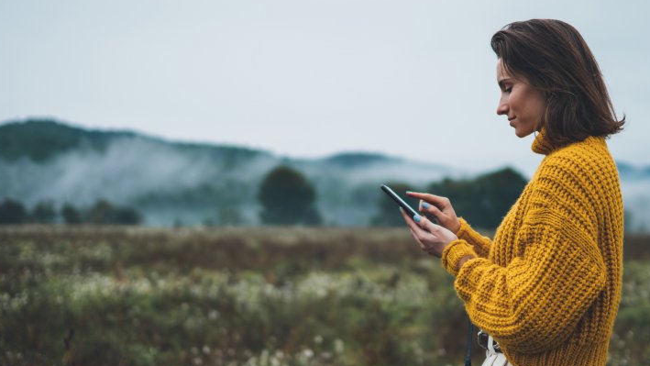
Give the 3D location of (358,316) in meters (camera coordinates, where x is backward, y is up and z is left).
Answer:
(-8.06, -2.22, -0.55)

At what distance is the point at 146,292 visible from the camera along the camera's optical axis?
8.06 m

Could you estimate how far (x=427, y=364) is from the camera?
6.06m

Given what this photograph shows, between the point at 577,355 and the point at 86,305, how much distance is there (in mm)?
6819

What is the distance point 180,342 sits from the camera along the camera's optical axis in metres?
6.46

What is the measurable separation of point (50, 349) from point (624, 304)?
944 cm

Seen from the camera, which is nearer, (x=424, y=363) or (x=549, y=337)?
(x=549, y=337)

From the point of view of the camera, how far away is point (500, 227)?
6.27 ft

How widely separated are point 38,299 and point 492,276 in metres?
6.95

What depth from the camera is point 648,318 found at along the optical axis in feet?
26.2

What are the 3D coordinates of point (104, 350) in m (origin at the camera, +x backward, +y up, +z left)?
(-5.48, -1.91, 2.51)

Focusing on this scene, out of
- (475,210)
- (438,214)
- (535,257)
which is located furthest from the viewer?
(475,210)

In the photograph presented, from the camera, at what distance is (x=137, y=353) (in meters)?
5.64

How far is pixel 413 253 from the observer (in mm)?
16357

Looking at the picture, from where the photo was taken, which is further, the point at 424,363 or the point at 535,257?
the point at 424,363

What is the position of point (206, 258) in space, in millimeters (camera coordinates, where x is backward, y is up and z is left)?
(-12597, -1964, 3084)

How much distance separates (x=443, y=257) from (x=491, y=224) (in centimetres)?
4813

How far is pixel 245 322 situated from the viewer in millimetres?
7075

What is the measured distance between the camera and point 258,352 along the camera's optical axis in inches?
250

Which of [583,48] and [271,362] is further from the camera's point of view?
[271,362]

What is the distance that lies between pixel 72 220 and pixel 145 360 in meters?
57.2

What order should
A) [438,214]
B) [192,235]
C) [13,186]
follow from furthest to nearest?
1. [13,186]
2. [192,235]
3. [438,214]

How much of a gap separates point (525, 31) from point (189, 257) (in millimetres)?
11732
